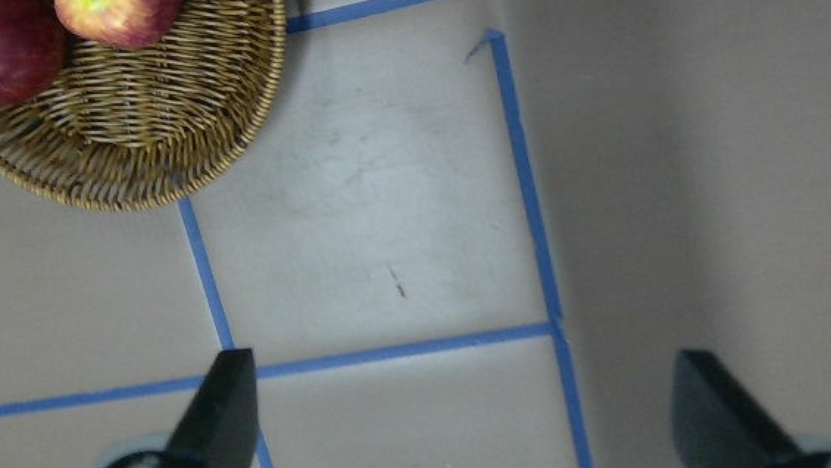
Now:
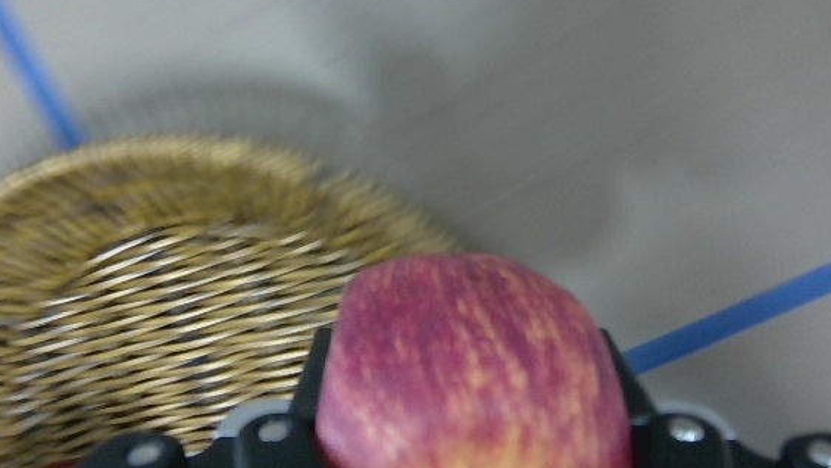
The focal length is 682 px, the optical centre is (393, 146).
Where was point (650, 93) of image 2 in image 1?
out of view
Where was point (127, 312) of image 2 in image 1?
out of view
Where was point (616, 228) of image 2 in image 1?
out of view
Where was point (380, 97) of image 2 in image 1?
out of view
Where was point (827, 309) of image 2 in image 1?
[434, 9]
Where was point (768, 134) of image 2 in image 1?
out of view
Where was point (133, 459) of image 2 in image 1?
on the gripper
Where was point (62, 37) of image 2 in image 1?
out of view
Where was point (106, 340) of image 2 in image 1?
out of view
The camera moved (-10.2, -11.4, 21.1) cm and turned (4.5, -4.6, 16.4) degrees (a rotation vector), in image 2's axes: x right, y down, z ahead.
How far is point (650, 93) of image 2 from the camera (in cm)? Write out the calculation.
In image 1: out of view, so can't triangulate
Depth by eye ≈ 21.6 cm
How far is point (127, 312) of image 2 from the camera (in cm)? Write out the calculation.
In image 1: out of view, so can't triangulate
Depth by eye ≈ 24.9 cm
